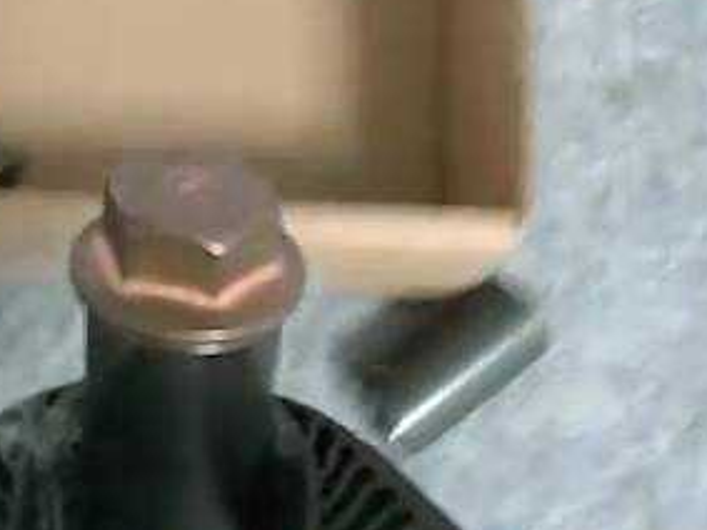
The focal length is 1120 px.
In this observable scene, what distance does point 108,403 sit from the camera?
0.10 m

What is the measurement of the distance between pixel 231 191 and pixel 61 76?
14.3 centimetres

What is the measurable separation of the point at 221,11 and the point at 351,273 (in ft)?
0.22

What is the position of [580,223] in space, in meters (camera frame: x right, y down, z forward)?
(0.047, -0.009, 0.240)

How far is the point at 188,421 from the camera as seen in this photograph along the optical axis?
0.327 feet

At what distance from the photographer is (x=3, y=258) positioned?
21.2cm

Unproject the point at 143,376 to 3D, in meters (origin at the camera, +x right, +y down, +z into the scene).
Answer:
(-0.018, 0.010, 0.097)

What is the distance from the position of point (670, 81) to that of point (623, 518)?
9.2 cm

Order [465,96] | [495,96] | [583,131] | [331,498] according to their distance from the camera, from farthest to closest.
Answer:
[583,131]
[465,96]
[495,96]
[331,498]

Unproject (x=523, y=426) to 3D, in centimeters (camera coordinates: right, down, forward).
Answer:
(3.3, 3.1, 22.9)

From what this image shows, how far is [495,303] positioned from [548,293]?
2.2cm

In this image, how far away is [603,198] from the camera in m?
0.24

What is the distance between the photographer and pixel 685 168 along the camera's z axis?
24.6 cm

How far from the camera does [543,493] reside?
0.23 m

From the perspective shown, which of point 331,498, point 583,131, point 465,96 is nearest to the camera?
point 331,498

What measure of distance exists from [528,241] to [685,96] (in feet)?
0.16

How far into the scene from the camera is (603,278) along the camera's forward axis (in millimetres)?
238

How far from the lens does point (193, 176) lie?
0.10 m

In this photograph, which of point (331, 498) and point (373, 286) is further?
point (373, 286)

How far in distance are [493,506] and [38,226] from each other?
0.345 ft

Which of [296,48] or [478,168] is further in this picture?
[296,48]

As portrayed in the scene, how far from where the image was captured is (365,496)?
108 millimetres
